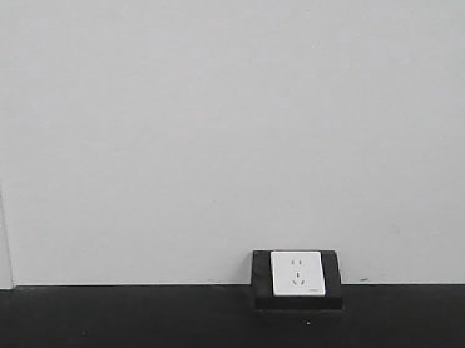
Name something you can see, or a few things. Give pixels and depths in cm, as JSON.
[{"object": "black socket housing box", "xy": [281, 279], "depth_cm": 102.7}]
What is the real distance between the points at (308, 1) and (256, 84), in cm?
14.2
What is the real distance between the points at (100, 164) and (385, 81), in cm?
46.9
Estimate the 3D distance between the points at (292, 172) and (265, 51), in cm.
19.5
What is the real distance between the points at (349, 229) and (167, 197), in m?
0.313
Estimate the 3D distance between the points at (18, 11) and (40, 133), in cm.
18.3
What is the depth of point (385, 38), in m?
0.939
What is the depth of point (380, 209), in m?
1.047
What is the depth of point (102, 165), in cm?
101.0
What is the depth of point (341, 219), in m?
1.053
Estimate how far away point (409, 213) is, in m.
1.056
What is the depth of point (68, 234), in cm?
106.0
